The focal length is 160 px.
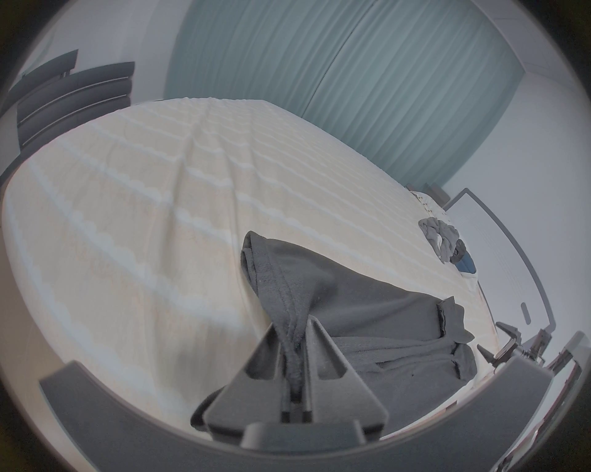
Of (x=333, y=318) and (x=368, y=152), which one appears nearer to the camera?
(x=333, y=318)

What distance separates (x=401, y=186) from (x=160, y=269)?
1.513 meters

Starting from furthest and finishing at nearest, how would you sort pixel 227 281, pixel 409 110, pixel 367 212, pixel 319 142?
1. pixel 409 110
2. pixel 319 142
3. pixel 367 212
4. pixel 227 281

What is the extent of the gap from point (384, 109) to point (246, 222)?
5.419ft

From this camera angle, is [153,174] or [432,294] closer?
[153,174]

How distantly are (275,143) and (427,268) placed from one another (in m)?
0.558

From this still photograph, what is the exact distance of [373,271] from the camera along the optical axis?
24.4 centimetres

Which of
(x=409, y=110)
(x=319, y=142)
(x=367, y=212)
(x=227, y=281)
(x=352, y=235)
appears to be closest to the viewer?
(x=227, y=281)

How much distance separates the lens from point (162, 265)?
109 mm

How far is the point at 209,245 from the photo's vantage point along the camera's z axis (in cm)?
14.6

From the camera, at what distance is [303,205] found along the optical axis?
0.867 feet

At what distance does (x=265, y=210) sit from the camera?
0.214m

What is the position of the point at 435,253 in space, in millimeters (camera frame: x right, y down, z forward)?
(567, 67, 514)

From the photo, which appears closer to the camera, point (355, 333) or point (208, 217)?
point (355, 333)

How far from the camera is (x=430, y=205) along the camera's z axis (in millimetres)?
1071

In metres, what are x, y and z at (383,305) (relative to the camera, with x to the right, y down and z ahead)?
(0.111, 0.088, 0.175)

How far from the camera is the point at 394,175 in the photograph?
147.1cm

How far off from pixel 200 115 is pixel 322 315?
52.8cm

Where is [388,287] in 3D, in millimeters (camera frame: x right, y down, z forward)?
(138, 75, 208)

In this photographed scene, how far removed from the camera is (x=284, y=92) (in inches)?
44.00

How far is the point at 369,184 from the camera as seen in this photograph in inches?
23.02

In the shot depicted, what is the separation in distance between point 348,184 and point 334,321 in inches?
16.33

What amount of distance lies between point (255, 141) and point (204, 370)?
0.421 m
